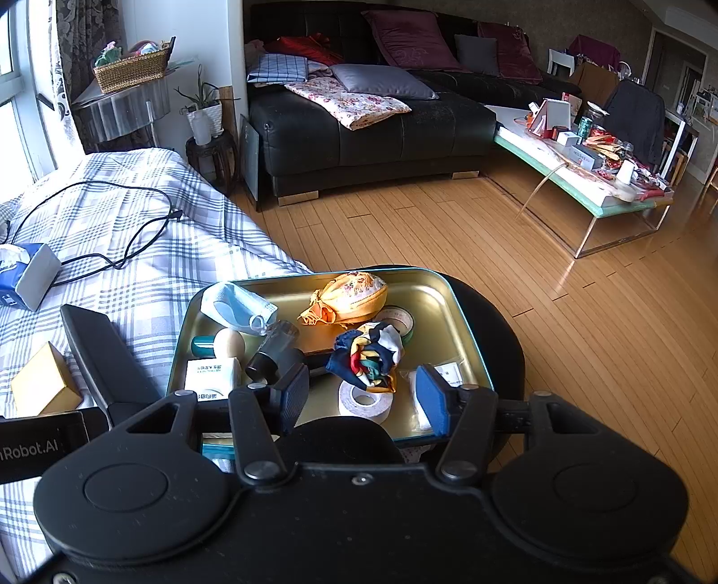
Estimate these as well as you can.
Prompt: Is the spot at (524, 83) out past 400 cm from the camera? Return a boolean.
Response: False

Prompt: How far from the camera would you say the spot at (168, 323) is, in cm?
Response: 34.6 cm

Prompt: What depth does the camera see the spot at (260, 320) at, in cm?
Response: 32.8 cm

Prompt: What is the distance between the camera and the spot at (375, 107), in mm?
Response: 1037 mm

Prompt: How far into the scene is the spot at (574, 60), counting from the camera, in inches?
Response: 94.3 in

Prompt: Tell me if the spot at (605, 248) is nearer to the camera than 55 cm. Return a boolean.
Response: False

